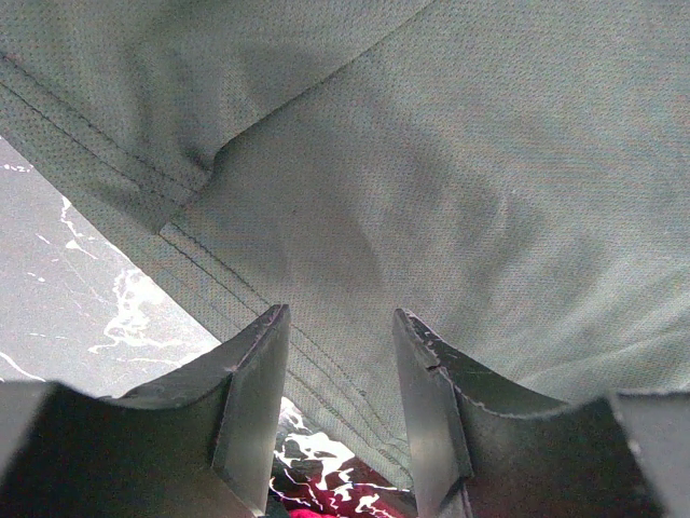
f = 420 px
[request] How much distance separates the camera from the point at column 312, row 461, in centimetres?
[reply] Looks like 23.4 cm.
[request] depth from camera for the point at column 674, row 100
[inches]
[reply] It's roughly 5.2 in from the lens.
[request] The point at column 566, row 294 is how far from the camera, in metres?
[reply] About 0.175 m.
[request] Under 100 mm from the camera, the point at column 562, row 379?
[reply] no
